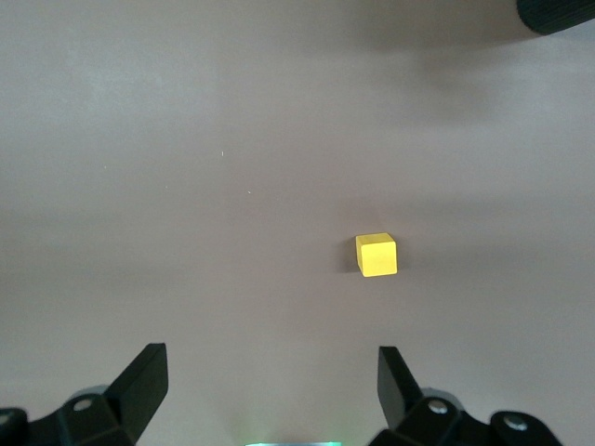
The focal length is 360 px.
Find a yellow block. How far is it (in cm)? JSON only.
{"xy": [376, 248], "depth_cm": 50.7}
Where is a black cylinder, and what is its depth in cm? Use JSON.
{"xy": [544, 16], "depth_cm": 43.2}
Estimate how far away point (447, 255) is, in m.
0.560
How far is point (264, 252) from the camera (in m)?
0.557
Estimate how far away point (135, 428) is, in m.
0.125
